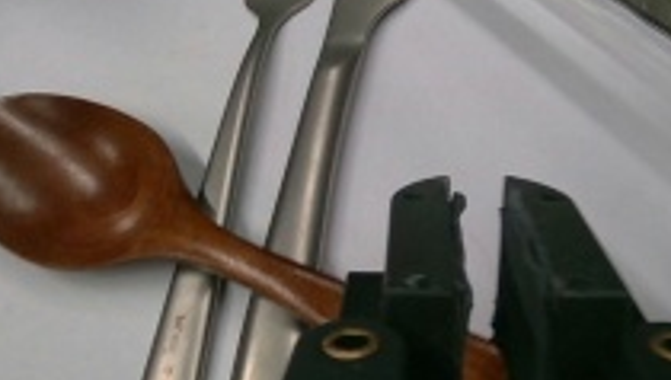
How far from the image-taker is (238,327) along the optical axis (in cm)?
15.0

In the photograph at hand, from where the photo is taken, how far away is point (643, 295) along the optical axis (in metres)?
0.131

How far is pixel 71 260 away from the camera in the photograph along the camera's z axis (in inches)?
6.33

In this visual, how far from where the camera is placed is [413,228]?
8.6cm

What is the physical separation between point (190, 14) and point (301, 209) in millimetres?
89

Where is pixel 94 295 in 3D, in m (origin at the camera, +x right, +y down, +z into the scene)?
(-0.055, 0.024, 0.165)

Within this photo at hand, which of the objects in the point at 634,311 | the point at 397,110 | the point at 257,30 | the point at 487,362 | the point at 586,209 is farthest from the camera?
the point at 257,30

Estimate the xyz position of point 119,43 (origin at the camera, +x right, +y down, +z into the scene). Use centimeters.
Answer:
(-6.4, -4.4, 21.6)

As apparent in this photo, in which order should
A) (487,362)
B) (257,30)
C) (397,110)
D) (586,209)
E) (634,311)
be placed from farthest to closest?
(257,30) → (397,110) → (586,209) → (487,362) → (634,311)

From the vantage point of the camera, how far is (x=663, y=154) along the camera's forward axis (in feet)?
0.483

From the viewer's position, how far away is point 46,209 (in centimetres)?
16.2

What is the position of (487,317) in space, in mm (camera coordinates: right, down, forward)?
(28, 23, 124)

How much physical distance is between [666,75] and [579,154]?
3.1cm

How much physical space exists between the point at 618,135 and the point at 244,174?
0.292 ft

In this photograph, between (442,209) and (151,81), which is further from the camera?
(151,81)

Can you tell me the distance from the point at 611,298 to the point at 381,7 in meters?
0.137

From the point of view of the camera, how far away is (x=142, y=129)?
17.0 cm

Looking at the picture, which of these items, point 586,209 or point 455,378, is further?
point 586,209

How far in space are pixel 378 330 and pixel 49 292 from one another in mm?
121

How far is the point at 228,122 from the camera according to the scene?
180mm

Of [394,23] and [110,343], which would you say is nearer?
[110,343]

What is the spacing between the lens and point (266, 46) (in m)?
0.196
